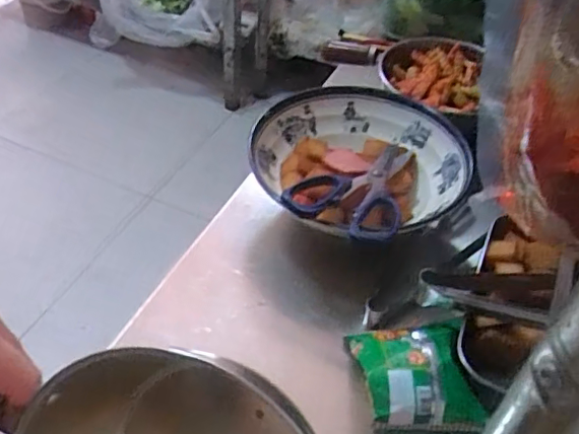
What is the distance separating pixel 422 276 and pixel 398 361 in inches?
2.69

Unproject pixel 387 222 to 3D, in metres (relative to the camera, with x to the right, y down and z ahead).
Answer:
(0.080, 0.005, 0.475)

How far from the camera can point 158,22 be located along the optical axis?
1.93 m

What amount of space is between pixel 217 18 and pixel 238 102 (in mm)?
359

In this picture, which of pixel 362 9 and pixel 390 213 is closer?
pixel 390 213

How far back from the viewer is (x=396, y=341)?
17.93 inches

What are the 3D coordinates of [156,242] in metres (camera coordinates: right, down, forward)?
(-0.397, 0.078, 1.752)

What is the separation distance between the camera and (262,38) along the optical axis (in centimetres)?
196.2

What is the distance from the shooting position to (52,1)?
7.002 feet

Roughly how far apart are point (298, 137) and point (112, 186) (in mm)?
1321

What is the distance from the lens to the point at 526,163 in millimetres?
194

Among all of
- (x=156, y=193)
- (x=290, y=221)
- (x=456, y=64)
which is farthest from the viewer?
(x=156, y=193)

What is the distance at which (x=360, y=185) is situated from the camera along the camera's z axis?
521 mm

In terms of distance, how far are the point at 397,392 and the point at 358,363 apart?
41 millimetres

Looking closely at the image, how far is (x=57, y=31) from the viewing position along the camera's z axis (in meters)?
2.26

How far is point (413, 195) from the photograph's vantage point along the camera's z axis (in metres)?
0.58

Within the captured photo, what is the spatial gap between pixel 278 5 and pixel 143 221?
0.95m

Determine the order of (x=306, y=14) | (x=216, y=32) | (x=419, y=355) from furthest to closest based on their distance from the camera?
(x=306, y=14)
(x=216, y=32)
(x=419, y=355)

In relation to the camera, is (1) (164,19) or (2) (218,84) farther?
(2) (218,84)

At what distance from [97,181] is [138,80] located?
0.51 m

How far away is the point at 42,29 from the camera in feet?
7.45

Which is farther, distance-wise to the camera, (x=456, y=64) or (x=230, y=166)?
(x=230, y=166)

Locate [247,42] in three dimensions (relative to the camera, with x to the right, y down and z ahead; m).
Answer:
(-0.143, -0.594, 1.983)
